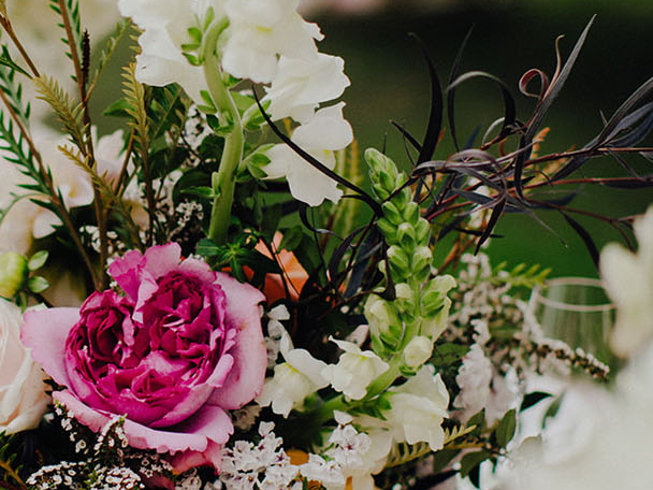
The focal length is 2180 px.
the pink garden rose located at (157,351) physical width - 8.6 cm
the pink garden rose located at (157,351) camera distance - 77.0 cm
